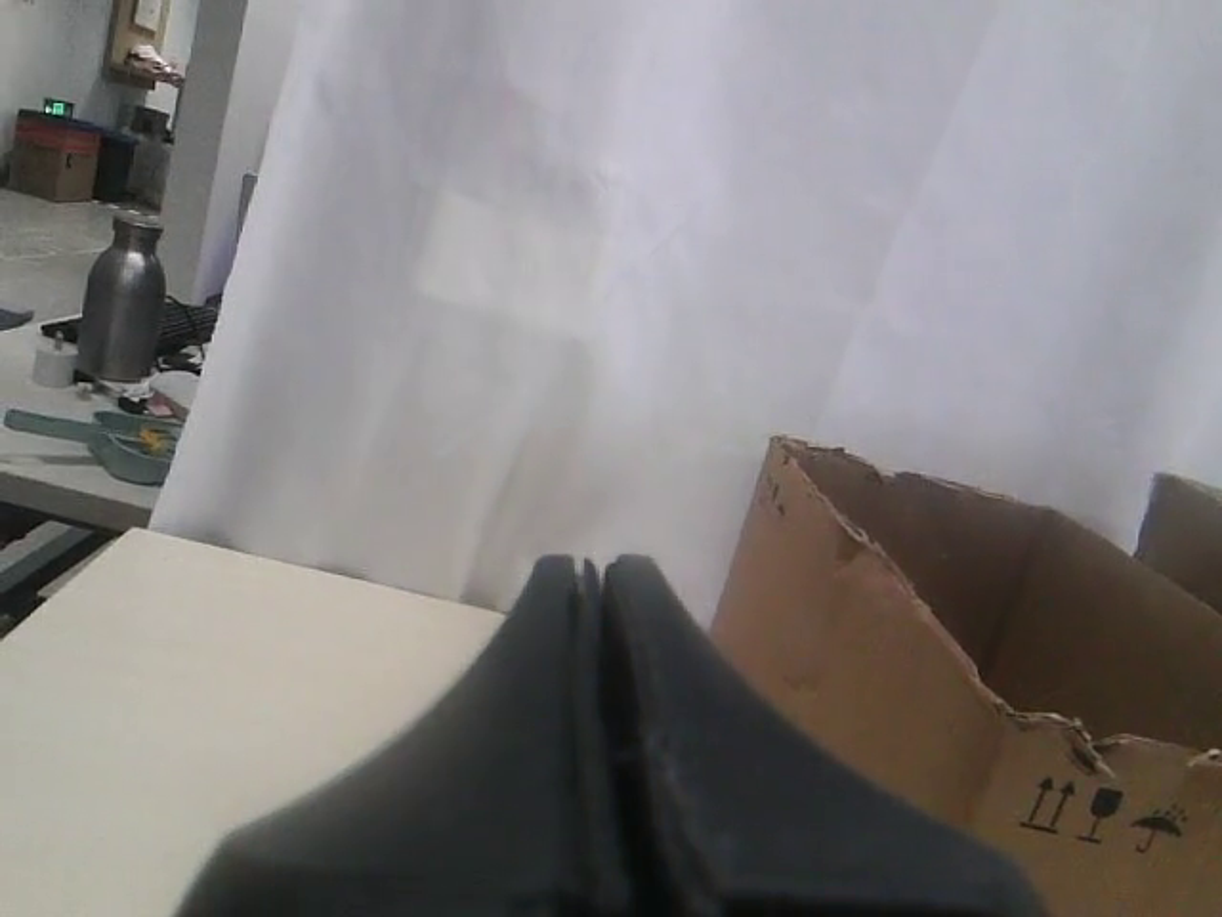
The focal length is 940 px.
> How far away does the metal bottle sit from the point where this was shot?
0.912 m
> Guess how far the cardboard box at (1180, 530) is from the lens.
0.532 m
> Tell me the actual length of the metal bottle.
0.165 m
